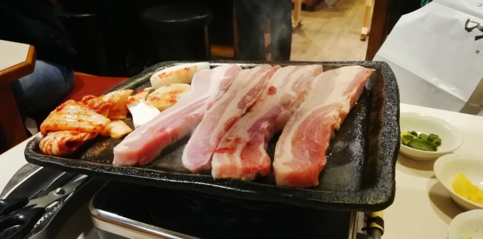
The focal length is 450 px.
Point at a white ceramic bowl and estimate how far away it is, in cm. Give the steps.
Position in the image: (428, 129)
Endpoints: (401, 127), (461, 144)
Apparent size = √((461 − 401)² + (144 − 127)²) = 62 px
True size ≈ 9.0 cm
Depth = focal length × true size ÷ apparent size = 450 × 9.0 ÷ 62 = 65.3 cm
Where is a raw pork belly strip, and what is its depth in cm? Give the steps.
Position in the image: (176, 117)
Endpoints: (114, 164), (239, 66)
Apparent size = √((239 − 114)² + (164 − 66)²) = 159 px
True size ≈ 20.0 cm
Depth = focal length × true size ÷ apparent size = 450 × 20.0 ÷ 159 = 56.6 cm
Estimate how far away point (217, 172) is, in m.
0.471
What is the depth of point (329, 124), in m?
0.533
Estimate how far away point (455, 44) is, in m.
0.779
